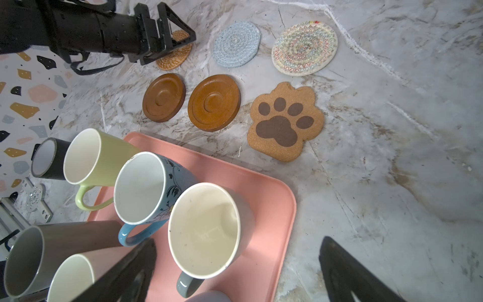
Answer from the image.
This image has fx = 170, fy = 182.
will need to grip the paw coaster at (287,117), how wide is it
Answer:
117 millimetres
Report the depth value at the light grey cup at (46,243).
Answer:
222 millimetres
